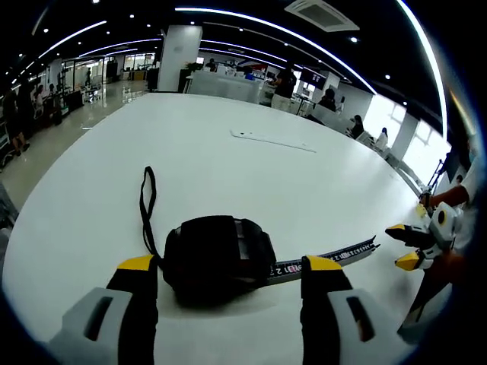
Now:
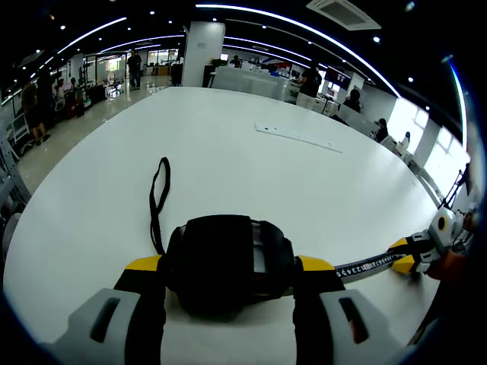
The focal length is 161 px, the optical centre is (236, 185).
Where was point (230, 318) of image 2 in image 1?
[224, 308]
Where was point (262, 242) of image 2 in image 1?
[244, 236]
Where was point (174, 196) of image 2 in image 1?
[161, 202]
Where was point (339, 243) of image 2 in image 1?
[317, 236]
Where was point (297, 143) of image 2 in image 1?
[272, 145]
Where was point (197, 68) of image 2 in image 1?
[173, 73]
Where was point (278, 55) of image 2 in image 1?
[254, 57]
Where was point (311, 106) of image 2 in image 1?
[286, 106]
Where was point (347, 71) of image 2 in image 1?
[322, 71]
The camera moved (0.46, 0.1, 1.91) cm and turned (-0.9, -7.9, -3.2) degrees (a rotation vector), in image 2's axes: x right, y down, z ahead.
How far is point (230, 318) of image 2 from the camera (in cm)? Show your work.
Match in image 1: (224, 308)
Lens distortion: too large to triangulate
Estimated depth ≈ 10.3 cm
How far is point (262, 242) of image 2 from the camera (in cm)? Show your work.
Match in image 1: (244, 236)
Lens distortion: small
Corrected for the turn = (244, 236) rotated by (0.9, 7.9, 3.2) degrees = (264, 235)
Parallax in y = 235 − 242 = -7 px, too small to triangulate
Estimated depth ≈ 7.6 cm
